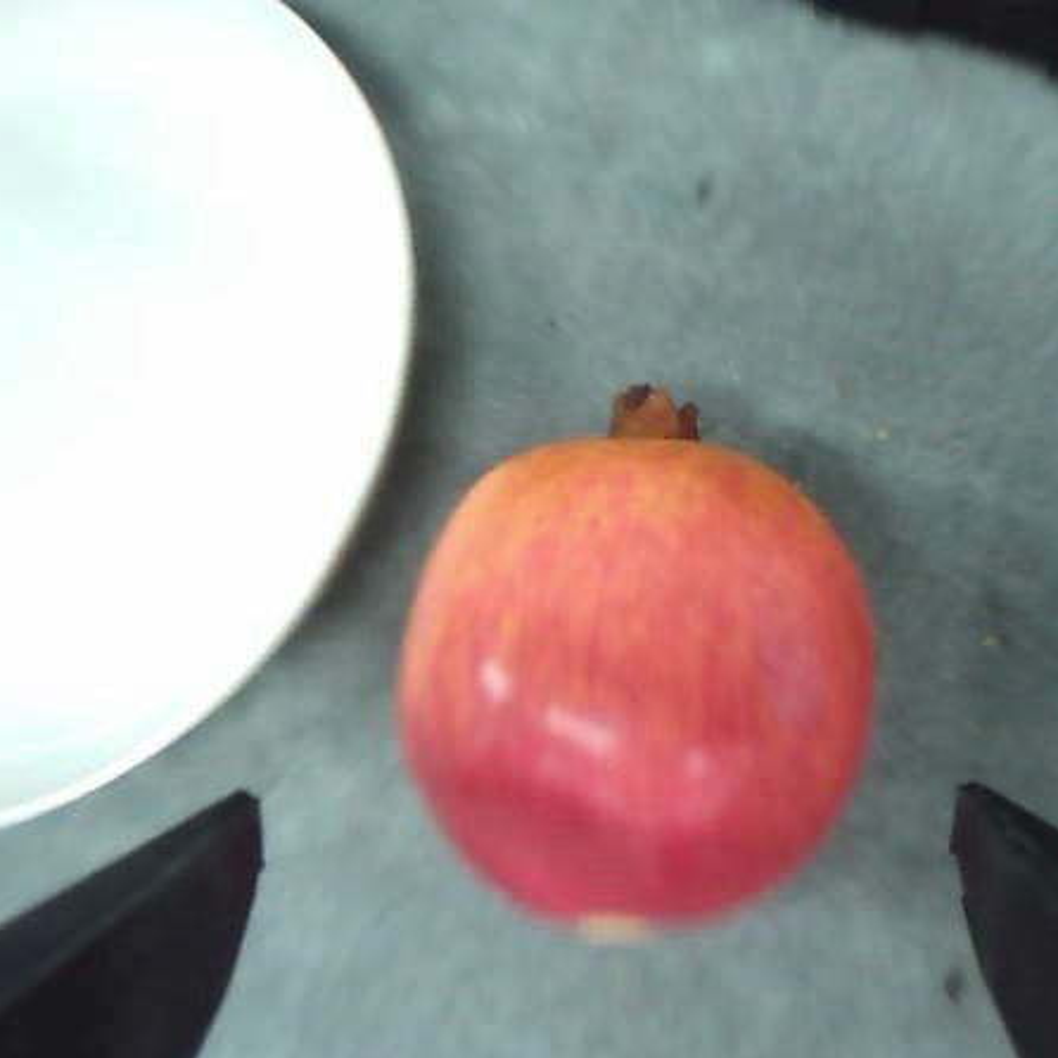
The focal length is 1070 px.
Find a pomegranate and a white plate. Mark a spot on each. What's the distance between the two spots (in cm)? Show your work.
Pomegranate: at (636, 679), depth: about 14.3 cm
White plate: at (69, 404), depth: about 24.8 cm
Offset across the image: about 13.8 cm
Depth offset = 24.8 - 14.3 = 10.5 cm
Total distance = sqrt(offset across the image^2 + depth offset^2) = sqrt(13.8^2 + 10.5^2) = 17.3 cm
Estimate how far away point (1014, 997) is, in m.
0.11
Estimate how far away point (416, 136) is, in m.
0.25
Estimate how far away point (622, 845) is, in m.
0.14
